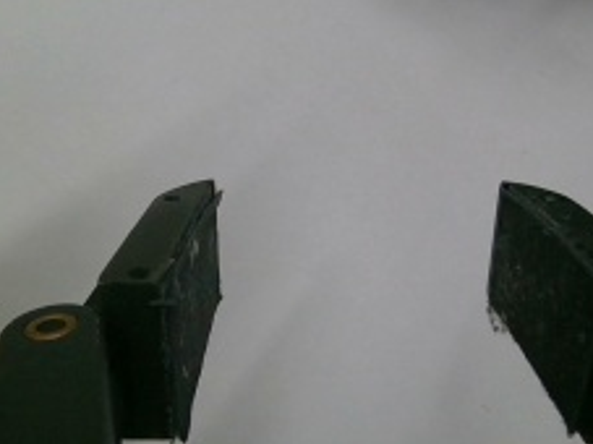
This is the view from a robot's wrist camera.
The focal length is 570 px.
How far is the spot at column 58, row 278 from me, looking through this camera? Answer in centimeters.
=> ~17.3 cm
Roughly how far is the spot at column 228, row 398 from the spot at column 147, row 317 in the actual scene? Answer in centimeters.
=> ~10.3 cm
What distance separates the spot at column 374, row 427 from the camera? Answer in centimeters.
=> ~17.3 cm
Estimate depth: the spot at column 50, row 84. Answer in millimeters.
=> ~205 mm
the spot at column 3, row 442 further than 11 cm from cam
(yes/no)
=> no
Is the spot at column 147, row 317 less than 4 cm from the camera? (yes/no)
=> no
